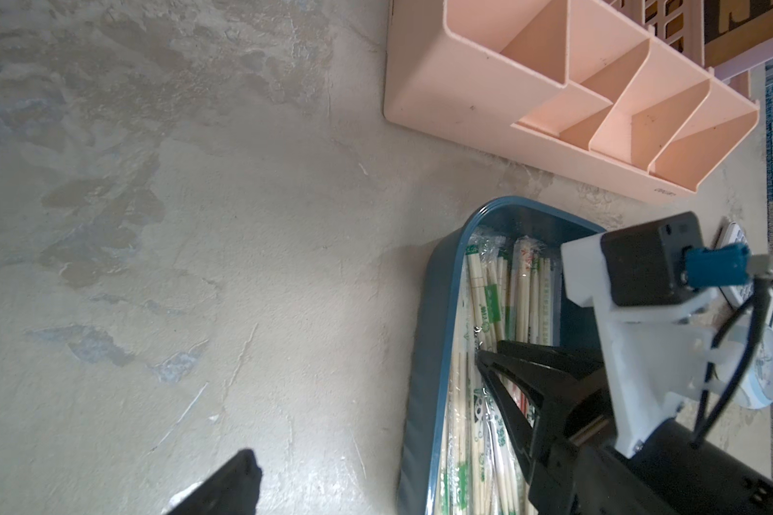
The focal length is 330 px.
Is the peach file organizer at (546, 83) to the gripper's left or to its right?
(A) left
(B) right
(B)
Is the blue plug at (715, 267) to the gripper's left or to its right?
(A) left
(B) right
(B)
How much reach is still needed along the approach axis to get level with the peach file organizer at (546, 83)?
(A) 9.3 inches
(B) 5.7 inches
(B)
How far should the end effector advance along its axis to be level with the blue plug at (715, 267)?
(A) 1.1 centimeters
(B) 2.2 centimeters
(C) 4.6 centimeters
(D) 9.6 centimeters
(C)
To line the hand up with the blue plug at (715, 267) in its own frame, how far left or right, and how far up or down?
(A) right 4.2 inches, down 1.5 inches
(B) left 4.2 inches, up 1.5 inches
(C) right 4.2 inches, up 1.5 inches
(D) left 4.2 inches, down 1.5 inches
(C)
